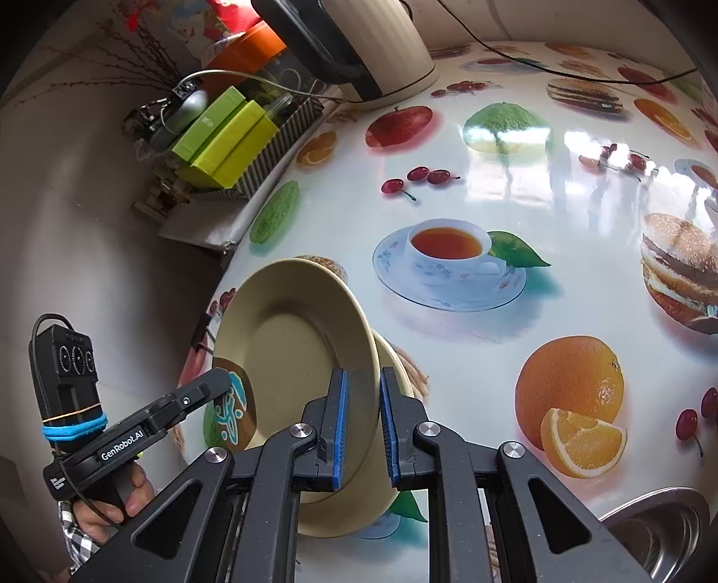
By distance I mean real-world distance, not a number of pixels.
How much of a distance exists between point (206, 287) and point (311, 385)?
3.392ft

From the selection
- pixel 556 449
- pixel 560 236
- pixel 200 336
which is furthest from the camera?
pixel 200 336

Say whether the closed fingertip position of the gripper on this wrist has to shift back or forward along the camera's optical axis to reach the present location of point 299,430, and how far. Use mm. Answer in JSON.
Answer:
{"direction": "back", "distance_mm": 51}

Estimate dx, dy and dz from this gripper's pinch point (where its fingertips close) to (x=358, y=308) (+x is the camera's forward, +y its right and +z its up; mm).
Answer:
(-4, -1, 35)

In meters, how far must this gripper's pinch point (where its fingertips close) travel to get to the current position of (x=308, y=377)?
0.033

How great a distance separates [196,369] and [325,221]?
22.9 cm

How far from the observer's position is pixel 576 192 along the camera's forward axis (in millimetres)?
136

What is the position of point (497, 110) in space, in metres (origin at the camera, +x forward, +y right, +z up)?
(0.197, 0.137, 0.192)

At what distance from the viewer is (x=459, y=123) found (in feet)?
0.702

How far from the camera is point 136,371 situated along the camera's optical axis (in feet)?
2.675

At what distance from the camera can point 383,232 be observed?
8.28 inches

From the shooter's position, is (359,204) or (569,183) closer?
(569,183)

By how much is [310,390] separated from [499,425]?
10.3cm

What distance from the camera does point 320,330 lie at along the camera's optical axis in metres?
0.147

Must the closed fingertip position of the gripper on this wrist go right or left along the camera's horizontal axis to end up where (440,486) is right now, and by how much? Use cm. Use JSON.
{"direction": "right", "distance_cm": 1.9}

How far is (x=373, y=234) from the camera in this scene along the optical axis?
21.4cm

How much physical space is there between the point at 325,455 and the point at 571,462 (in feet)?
0.409

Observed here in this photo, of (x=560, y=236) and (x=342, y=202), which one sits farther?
(x=342, y=202)

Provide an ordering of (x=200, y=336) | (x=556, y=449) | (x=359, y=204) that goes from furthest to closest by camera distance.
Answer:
(x=200, y=336)
(x=359, y=204)
(x=556, y=449)

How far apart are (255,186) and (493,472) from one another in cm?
43.5

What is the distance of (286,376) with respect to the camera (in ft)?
0.509

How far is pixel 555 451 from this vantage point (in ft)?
0.324

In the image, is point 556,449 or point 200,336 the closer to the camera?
point 556,449

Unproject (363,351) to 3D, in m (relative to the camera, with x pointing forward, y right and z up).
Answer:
(0.121, 0.002, -0.021)

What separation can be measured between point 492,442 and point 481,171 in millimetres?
190

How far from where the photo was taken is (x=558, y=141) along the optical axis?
15.3 cm

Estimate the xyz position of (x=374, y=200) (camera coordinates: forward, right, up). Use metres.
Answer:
(0.229, 0.013, 0.091)
